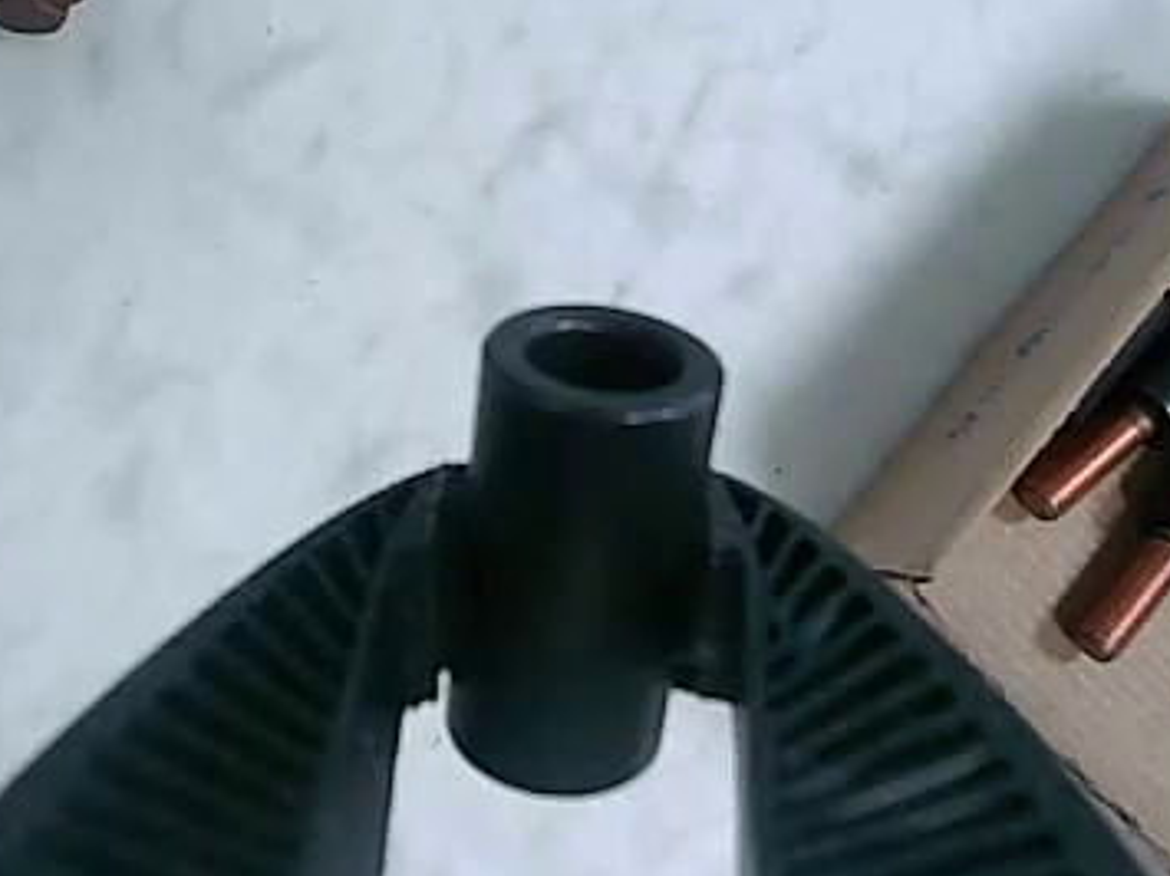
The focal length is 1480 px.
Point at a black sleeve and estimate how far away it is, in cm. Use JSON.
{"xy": [585, 597], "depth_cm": 12.3}
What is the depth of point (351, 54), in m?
0.29
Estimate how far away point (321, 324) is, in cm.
27.6
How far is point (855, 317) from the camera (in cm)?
30.5
